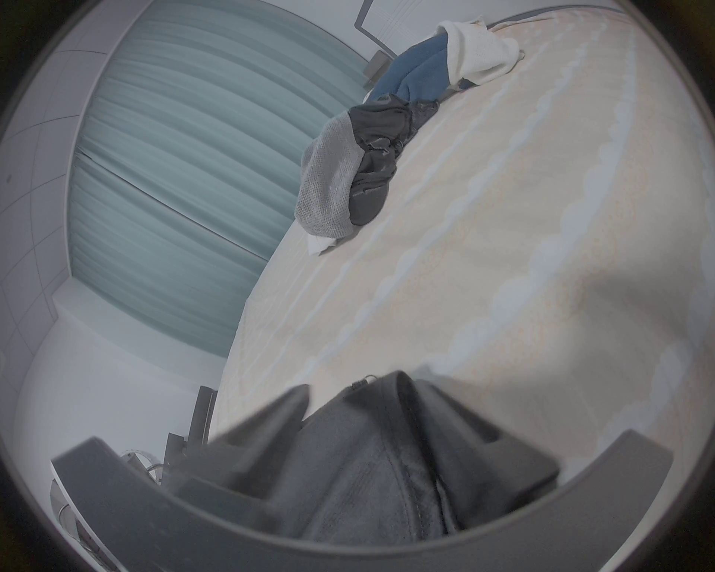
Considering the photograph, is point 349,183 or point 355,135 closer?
point 349,183

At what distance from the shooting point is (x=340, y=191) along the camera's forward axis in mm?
223

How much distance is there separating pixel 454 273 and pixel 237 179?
62.43 inches

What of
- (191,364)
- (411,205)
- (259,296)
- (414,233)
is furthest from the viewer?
(191,364)

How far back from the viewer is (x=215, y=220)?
1.265m

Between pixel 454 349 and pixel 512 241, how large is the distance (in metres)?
0.067

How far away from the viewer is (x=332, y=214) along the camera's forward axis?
22.9cm

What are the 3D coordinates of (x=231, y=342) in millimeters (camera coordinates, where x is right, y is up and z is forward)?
(-1521, -678, 2026)

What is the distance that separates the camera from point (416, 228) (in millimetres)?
158

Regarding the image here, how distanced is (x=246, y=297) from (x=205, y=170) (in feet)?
3.833

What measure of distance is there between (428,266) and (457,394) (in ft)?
0.274

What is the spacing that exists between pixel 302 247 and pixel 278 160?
1087 mm

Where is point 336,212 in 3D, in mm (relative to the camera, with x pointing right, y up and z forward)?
(-25, 91, 227)

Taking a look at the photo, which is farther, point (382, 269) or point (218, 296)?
point (218, 296)

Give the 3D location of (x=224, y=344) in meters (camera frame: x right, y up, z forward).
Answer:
(-1.621, -0.709, 2.017)

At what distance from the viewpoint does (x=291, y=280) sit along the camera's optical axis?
1.393 feet

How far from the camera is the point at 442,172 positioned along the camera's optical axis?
162mm

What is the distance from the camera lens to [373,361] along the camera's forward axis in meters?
0.132

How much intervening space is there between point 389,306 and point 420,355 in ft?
0.156

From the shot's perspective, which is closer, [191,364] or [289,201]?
[289,201]

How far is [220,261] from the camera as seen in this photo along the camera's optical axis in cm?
145.7

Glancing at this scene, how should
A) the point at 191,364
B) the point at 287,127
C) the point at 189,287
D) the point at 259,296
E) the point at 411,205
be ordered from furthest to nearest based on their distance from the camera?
the point at 191,364
the point at 189,287
the point at 287,127
the point at 259,296
the point at 411,205

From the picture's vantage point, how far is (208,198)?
3.802ft
